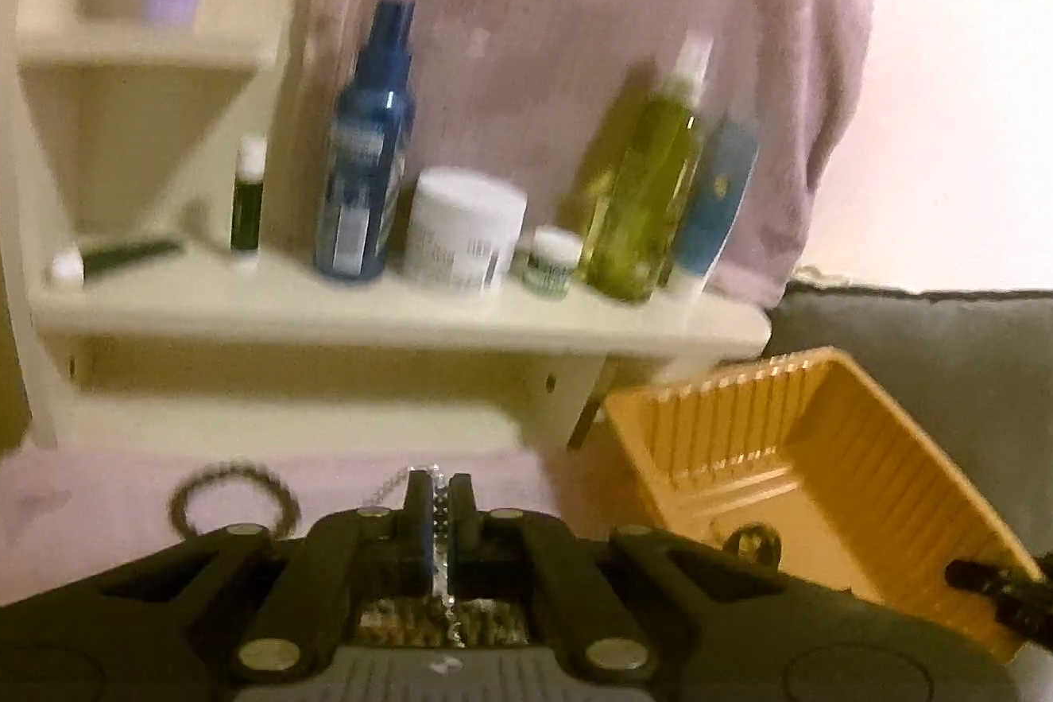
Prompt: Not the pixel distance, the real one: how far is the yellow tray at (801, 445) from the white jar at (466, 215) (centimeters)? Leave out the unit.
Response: 30.4

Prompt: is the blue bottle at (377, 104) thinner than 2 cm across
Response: no

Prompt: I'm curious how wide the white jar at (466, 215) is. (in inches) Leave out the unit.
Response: 2.3

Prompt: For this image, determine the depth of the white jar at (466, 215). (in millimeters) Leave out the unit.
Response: 306

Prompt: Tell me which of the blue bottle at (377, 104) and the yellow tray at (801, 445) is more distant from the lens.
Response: yellow tray

